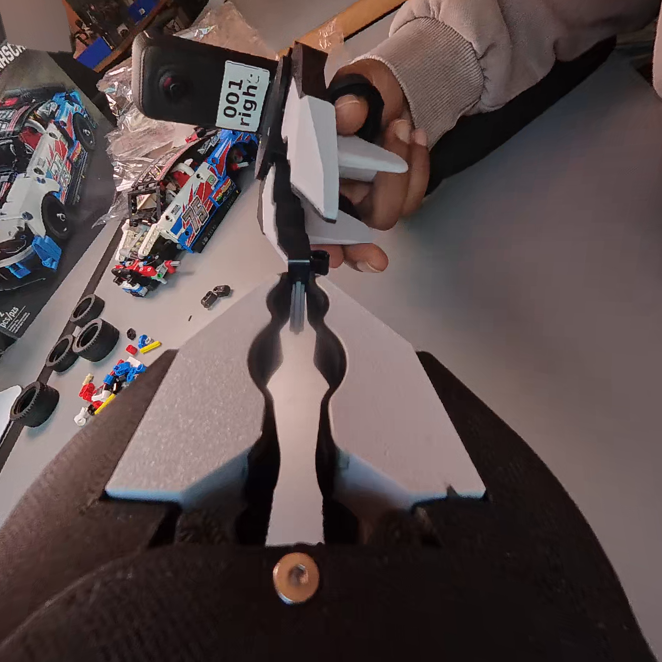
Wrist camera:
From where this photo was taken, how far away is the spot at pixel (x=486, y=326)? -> It's about 0.217 metres away.
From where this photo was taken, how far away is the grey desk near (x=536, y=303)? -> It's about 0.213 metres away.
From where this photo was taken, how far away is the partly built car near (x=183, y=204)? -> It's about 0.400 metres away.
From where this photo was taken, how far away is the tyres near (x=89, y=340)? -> It's about 0.397 metres away.
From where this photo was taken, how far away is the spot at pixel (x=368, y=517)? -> It's about 0.074 metres away.
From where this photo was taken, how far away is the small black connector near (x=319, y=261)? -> It's about 0.146 metres away.
